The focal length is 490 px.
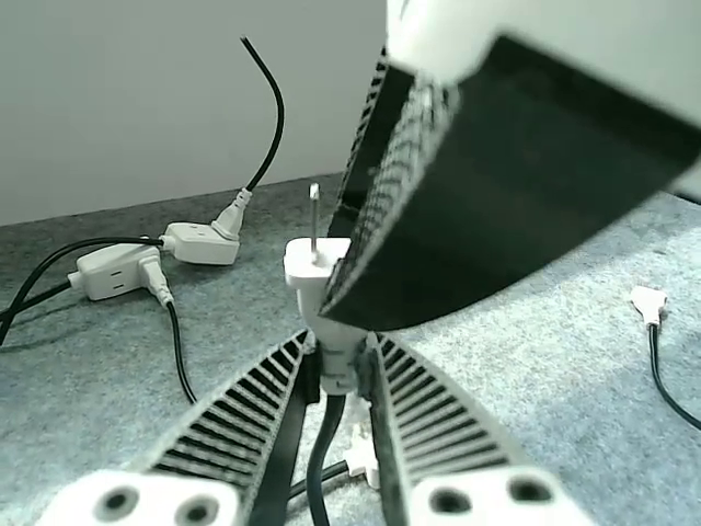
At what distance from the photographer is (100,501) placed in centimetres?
7.2

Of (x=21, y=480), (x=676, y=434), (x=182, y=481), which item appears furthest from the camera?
(x=676, y=434)

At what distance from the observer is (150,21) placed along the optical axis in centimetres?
39.1

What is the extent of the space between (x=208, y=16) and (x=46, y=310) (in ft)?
0.86

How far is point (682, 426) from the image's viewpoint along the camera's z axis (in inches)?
11.21

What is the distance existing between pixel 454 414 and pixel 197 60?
415mm

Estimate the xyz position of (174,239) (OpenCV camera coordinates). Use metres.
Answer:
(-0.125, -0.017, 0.353)

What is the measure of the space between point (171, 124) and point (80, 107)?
0.07 metres

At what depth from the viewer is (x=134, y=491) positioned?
74 mm

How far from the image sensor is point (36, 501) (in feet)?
0.71

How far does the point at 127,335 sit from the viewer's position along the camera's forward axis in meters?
0.31

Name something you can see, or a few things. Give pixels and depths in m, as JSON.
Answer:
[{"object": "white plug", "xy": [311, 270], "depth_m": 0.108}]

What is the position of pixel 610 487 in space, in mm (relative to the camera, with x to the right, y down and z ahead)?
(130, 112, 247)

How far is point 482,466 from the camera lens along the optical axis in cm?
8.3

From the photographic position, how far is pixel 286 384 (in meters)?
0.11

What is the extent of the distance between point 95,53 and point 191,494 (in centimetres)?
40.3

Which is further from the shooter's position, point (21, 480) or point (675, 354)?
point (675, 354)

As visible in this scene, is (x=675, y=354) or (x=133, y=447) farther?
(x=675, y=354)
